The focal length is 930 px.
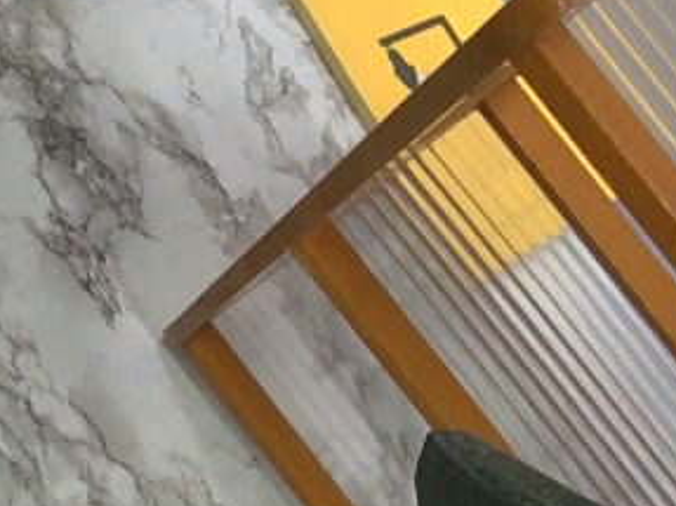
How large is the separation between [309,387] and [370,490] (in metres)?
0.066

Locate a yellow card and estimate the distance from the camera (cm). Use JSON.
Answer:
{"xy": [429, 24], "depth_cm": 63.3}

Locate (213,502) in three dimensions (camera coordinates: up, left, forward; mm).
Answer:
(-128, 64, 465)

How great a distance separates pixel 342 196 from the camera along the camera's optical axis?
317mm

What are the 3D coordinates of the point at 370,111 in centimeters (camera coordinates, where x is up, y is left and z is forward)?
(8.5, -1.8, 58.8)

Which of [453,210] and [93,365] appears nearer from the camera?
[93,365]

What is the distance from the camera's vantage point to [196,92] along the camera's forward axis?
0.548 metres

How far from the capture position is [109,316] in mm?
474

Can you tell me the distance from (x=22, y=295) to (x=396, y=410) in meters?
0.219

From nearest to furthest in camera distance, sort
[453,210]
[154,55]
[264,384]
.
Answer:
[264,384] → [154,55] → [453,210]

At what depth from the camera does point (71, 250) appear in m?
0.478

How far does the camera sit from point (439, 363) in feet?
1.191

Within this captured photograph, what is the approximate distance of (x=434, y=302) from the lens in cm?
56.9

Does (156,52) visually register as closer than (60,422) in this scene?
No

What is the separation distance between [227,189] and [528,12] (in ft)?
1.033

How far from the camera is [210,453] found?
1.555ft

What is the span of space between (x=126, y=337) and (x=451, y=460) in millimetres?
362

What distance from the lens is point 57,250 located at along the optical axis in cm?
47.4
